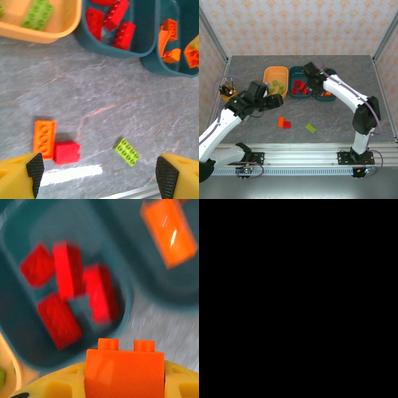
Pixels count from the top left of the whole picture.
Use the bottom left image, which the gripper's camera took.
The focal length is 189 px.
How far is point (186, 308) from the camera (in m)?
0.219
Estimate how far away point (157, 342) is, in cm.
23.9
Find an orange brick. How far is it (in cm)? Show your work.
Location: (124, 377)
Opposite edges: (84, 382), (164, 382)
Size in pixels = 164 − 84 = 80 px
Physical size ≈ 3.0 cm
Depth = focal length × physical size / size in pixels = 189 × 3.0 / 80 = 7.1 cm
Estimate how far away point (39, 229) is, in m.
0.261
